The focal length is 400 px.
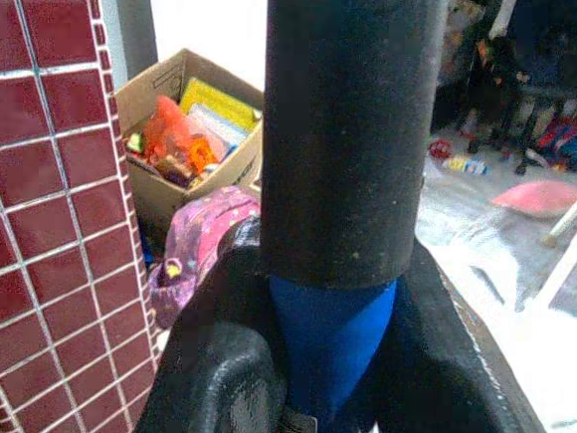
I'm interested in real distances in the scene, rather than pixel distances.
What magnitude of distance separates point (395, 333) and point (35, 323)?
1.298 feet

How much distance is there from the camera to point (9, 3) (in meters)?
0.262

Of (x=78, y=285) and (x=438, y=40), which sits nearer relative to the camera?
(x=438, y=40)

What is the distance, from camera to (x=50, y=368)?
15.47 inches

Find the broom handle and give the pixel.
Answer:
(353, 124)

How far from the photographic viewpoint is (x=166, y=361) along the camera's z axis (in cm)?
5.8

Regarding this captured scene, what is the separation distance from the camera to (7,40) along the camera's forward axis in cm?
26.8

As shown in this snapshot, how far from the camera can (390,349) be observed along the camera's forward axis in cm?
6.4

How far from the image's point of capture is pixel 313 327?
5.9cm

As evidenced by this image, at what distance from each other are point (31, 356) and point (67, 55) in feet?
0.900

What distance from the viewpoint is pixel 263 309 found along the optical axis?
0.203 feet

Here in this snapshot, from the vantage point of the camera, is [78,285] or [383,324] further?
[78,285]

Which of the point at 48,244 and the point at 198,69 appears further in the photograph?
the point at 198,69

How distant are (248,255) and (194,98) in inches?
34.57

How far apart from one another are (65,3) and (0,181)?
141 mm

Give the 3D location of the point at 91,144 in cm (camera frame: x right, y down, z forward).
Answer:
(-17.1, -6.2, 34.2)

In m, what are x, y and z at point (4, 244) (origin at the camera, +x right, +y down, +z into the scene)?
(-0.228, 0.022, 0.316)

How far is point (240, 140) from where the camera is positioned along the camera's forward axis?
2.881 ft
